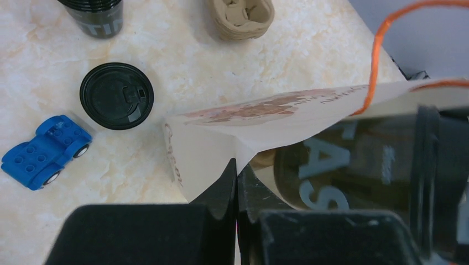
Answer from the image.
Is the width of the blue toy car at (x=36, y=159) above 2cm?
yes

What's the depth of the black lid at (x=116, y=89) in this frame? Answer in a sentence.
The distance between the lens and the black lid at (x=116, y=89) is 33cm.

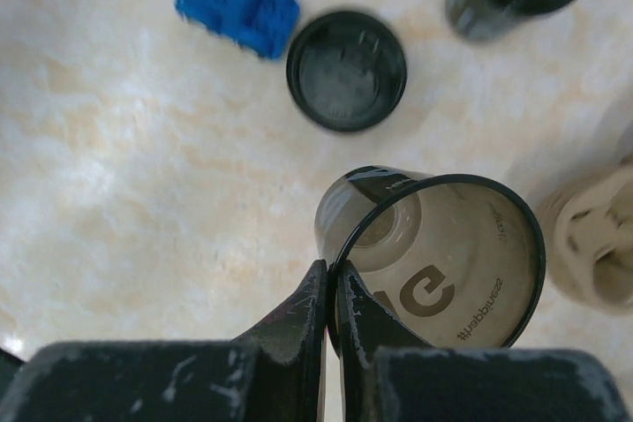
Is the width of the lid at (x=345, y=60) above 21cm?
no

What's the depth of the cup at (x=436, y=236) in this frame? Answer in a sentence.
The distance between the lens and the cup at (x=436, y=236) is 18cm.

